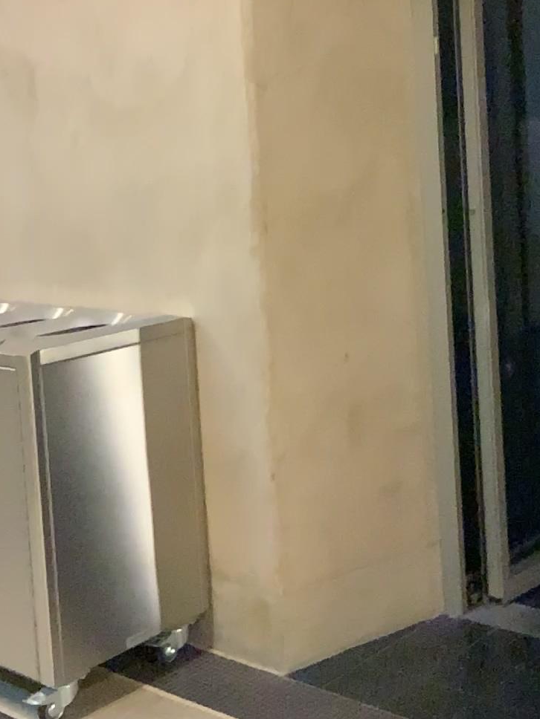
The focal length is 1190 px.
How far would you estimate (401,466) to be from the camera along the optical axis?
368 centimetres

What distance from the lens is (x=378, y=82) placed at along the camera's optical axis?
11.3 ft

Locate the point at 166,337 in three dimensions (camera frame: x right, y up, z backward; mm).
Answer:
(-287, 63, -3377)

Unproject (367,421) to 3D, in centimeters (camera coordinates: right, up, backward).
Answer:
(29, -18, -359)

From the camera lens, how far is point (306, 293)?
11.1 ft

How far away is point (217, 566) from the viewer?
12.0ft

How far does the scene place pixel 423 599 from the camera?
3.77m

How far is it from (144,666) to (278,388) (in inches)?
35.2

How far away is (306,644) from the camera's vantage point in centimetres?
357

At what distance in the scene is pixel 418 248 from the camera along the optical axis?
11.8 ft

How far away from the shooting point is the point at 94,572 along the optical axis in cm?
337

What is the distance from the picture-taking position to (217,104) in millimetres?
3268

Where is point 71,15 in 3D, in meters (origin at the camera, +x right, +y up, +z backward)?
(-0.62, 1.07, -3.66)
